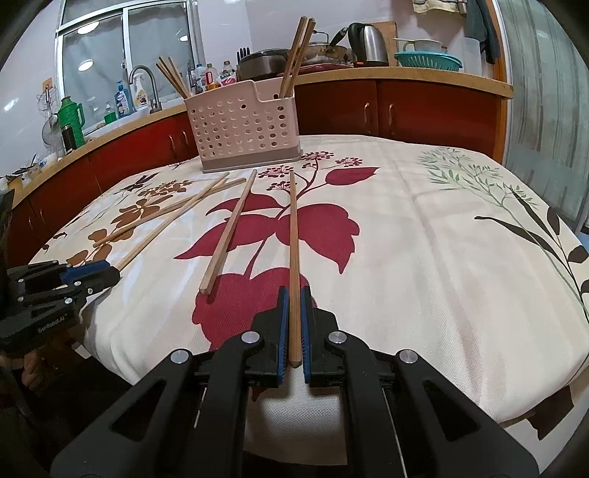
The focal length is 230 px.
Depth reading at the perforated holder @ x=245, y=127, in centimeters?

32.8 cm.

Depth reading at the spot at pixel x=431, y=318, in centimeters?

10.5 cm.

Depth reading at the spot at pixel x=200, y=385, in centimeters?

6.3 cm.

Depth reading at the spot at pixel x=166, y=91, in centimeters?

118.9 cm.

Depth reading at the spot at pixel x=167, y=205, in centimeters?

29.6 cm.

